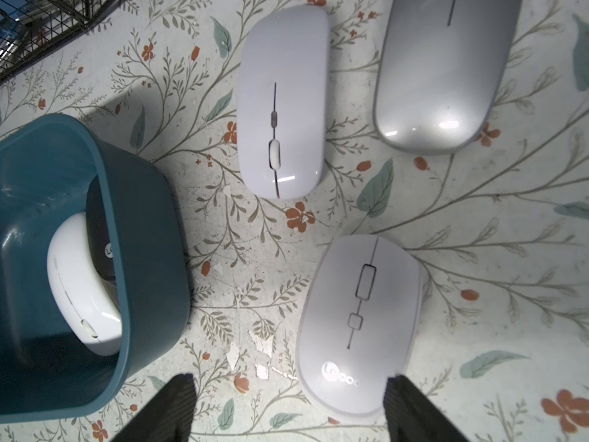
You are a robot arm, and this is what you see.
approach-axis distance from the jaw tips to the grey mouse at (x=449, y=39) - 4 in
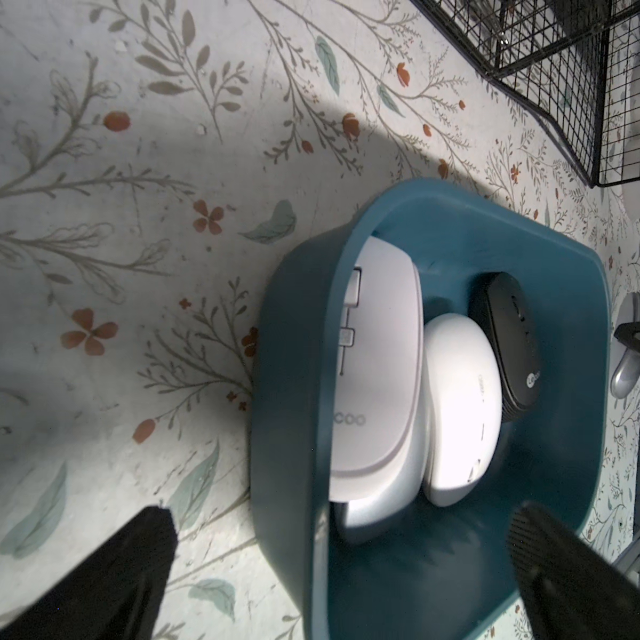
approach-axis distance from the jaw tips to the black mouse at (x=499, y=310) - 6 in
